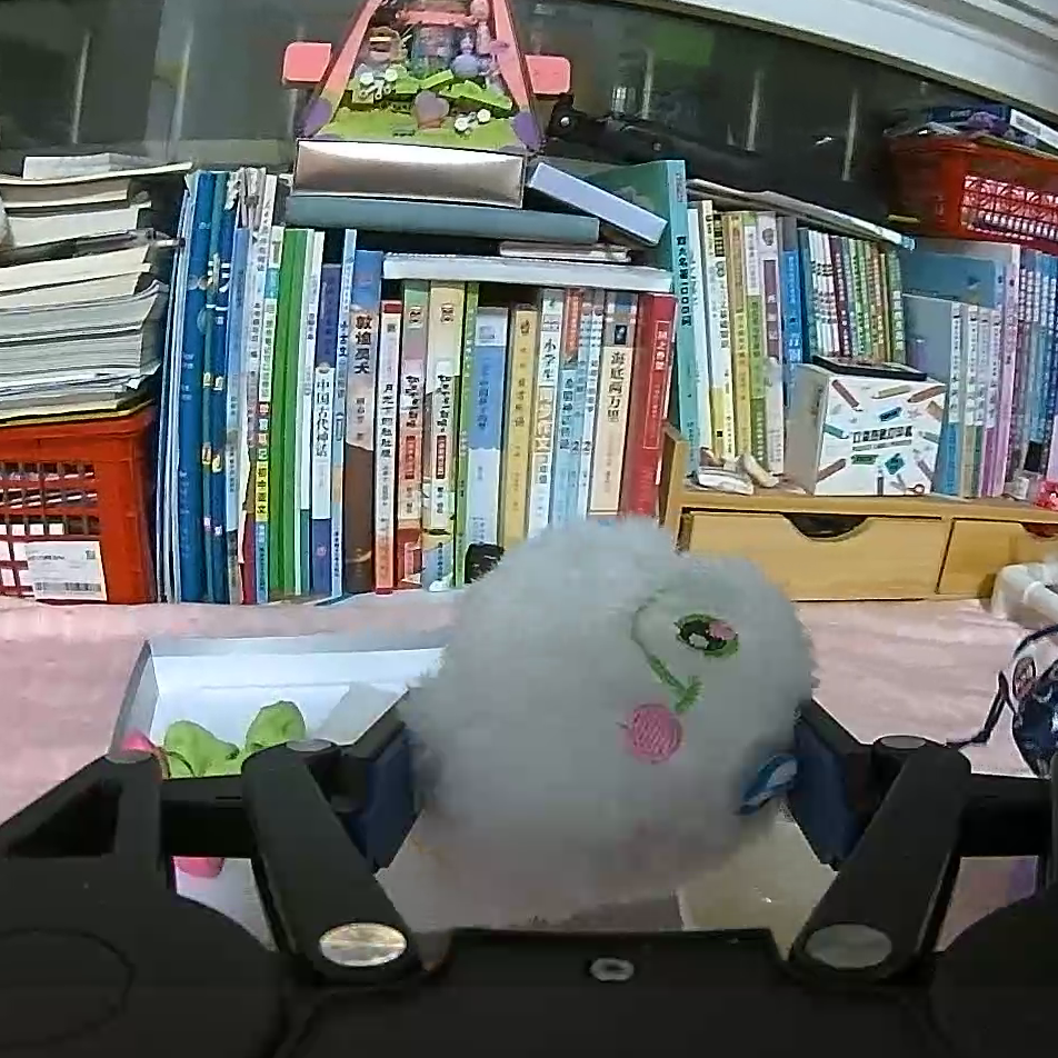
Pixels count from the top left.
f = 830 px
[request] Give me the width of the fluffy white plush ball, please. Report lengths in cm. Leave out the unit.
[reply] 6.2
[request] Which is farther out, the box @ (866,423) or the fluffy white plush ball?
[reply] box
